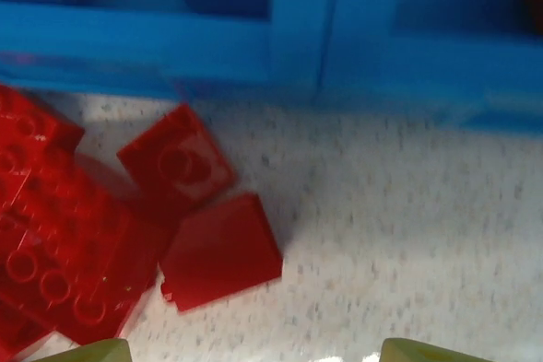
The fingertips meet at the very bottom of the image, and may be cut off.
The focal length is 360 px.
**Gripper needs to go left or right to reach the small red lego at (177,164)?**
Easy: left.

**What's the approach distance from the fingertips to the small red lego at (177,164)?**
5.7 cm along the approach axis.

